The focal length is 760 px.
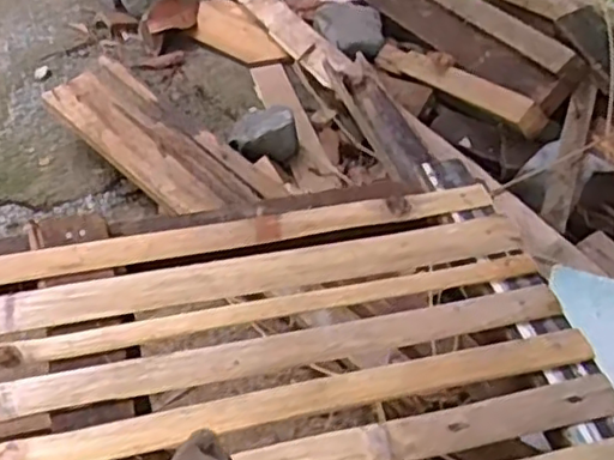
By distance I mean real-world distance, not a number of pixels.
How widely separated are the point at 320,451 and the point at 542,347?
185 mm

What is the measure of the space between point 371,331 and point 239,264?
0.12 m

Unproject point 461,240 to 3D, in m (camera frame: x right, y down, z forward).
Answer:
(0.126, 0.008, 0.634)

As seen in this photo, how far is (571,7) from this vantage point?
1113 mm

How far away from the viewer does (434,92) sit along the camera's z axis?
1.17 metres

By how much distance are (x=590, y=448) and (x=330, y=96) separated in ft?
2.68

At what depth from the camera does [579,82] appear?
3.470 feet

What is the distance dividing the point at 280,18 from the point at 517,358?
0.93m

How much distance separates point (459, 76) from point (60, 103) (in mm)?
600

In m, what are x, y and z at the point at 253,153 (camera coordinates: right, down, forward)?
(-0.081, -0.115, 1.136)

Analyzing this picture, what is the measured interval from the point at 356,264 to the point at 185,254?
0.14 metres

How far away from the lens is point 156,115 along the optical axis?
44.66 inches

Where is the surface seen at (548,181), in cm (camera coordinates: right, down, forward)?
(32.5, -6.6, 105.4)

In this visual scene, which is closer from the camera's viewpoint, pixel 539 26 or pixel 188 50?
pixel 539 26

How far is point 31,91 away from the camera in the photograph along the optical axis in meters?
1.27

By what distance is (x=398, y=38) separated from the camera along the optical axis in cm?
131.3

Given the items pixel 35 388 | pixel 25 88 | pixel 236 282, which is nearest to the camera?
pixel 35 388

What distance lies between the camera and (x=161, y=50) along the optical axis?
1.33 meters

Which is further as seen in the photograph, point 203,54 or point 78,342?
point 203,54

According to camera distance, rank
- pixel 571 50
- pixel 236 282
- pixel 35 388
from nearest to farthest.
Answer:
1. pixel 35 388
2. pixel 236 282
3. pixel 571 50

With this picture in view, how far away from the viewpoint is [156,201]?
106.4 centimetres

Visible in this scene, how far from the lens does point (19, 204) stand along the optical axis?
3.675ft

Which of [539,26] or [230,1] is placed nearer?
[539,26]
